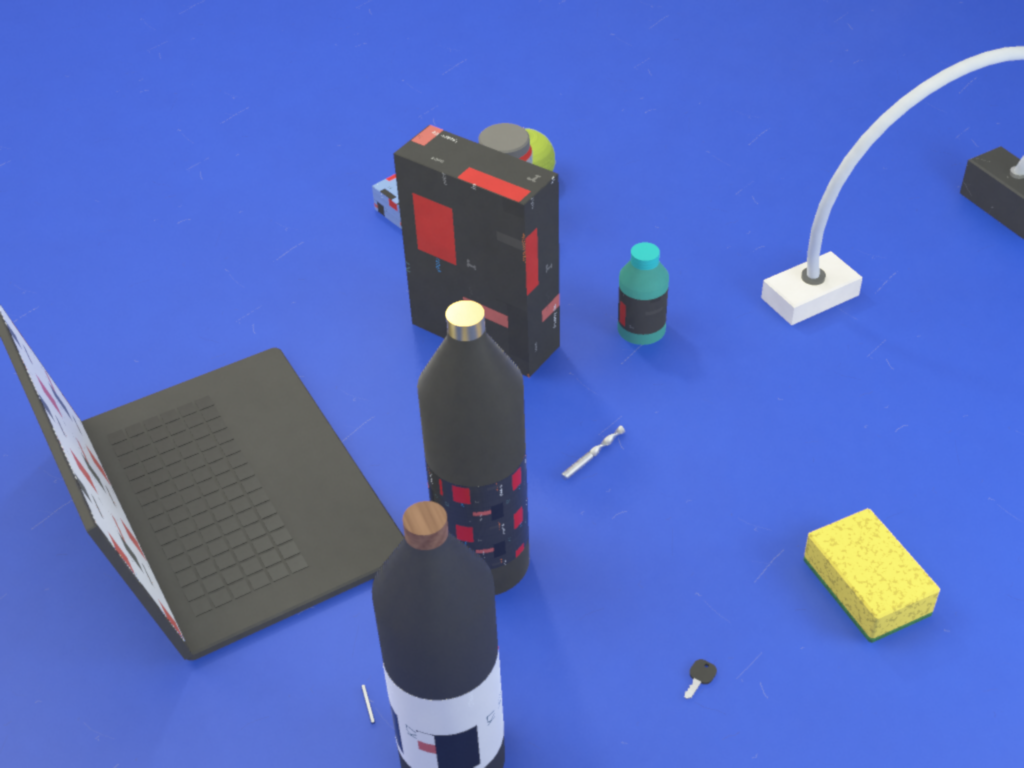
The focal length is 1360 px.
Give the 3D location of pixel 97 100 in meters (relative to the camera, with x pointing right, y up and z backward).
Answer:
(-0.569, 0.389, -1.873)

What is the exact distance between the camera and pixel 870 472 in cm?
135.1

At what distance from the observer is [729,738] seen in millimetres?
1146

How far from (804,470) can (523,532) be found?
31.1cm

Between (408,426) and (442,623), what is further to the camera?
(408,426)

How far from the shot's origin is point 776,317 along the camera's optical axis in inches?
59.72

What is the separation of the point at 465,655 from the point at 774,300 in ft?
2.280

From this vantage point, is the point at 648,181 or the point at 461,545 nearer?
the point at 461,545

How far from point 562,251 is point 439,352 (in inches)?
21.41

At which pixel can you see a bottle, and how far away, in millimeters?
[477,443], 1112 millimeters

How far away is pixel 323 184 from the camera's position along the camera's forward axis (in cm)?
171.9

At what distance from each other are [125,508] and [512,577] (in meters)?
0.390

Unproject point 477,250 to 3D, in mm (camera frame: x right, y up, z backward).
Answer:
(-35, 135, -1380)

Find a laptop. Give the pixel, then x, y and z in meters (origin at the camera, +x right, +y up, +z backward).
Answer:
(216, 496), at (-0.290, -0.110, -1.338)

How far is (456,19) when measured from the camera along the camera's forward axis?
199.8cm

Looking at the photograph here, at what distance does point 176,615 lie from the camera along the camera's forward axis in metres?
1.239

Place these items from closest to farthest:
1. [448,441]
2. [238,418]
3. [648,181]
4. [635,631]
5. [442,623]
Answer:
[442,623] < [448,441] < [635,631] < [238,418] < [648,181]

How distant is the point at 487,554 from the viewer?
3.983 feet

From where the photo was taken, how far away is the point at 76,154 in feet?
5.849
